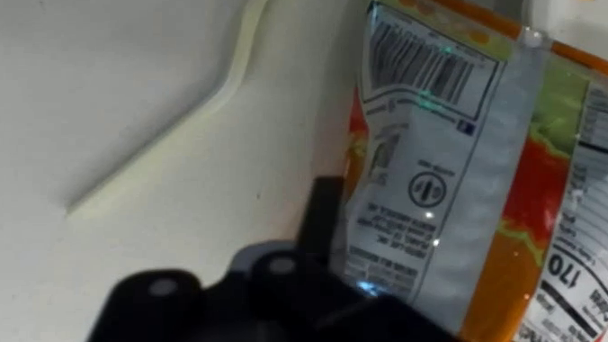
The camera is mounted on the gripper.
How far does pixel (379, 74) lie from the point of view of this shot in mm?
193
How far does the orange packet at (509, 185) lie from the point of view of this shot in mm?
167
How far does pixel (555, 243) lie from the point of view of this shot in mm?
160
How far does pixel (319, 92) lie from the point of view of this shot in mm?
220
